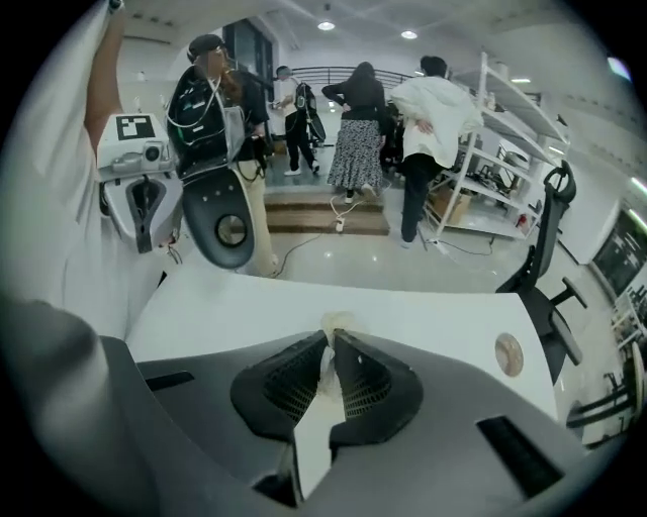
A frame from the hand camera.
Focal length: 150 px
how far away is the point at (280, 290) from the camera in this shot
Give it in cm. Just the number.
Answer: 18.6
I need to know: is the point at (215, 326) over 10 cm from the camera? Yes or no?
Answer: yes
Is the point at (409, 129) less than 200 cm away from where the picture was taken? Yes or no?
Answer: yes
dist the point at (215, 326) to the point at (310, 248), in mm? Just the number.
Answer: 1332
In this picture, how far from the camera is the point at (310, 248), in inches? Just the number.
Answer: 57.8
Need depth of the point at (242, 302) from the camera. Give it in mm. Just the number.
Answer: 172
